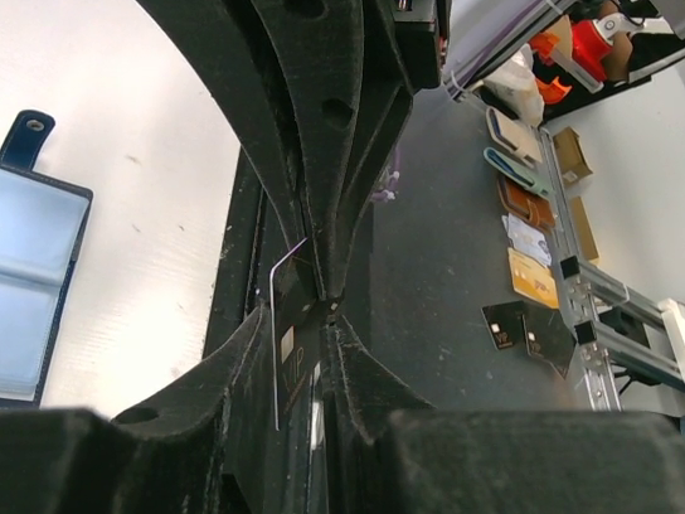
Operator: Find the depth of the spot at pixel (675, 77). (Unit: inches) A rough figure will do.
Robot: 95 inches
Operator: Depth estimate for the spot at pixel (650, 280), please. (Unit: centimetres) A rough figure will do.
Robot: 226 centimetres
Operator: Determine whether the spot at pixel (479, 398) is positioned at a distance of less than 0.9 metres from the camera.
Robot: yes
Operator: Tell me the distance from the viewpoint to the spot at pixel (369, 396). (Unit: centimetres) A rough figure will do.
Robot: 8 centimetres
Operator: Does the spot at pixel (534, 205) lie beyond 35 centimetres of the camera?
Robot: yes
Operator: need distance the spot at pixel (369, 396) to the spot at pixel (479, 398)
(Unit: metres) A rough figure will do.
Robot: 0.48 metres
